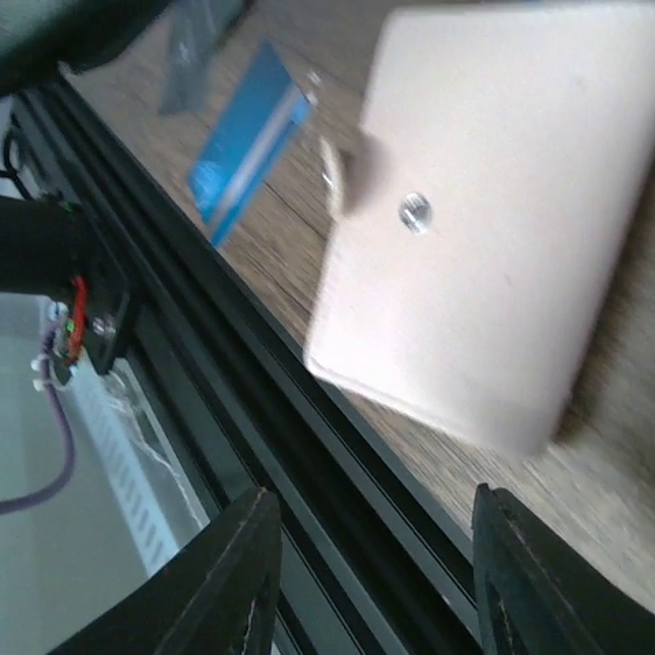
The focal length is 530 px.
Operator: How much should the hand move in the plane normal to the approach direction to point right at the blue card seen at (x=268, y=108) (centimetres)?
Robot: left 4.8cm / up 6.0cm
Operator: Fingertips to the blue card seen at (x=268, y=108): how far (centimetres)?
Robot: 19.6cm
